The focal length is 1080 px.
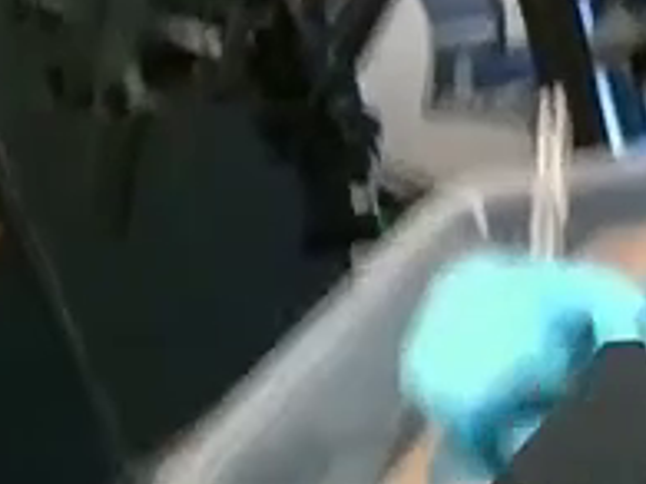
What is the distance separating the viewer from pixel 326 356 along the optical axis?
13.49 inches

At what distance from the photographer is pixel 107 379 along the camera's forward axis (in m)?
2.48

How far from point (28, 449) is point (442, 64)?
1.77 metres

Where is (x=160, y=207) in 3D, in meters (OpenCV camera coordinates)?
(-0.349, -0.082, 2.569)

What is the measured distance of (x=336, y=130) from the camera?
0.91m

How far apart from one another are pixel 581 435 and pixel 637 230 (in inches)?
14.80

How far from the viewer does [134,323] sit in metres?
2.52

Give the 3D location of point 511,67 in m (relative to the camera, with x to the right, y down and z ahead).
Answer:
(0.606, -0.556, 3.370)

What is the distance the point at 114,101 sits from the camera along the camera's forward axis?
2.512 feet

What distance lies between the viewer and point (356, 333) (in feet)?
1.18

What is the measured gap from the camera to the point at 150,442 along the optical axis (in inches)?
100.48

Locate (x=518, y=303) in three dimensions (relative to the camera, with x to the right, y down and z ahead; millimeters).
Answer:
(60, 19, 323)

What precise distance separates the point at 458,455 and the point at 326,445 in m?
0.04

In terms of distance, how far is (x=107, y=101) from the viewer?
2.507ft

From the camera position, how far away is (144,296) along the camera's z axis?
2.54 m

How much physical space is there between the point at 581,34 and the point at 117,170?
0.34 meters

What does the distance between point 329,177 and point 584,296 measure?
63.2 centimetres
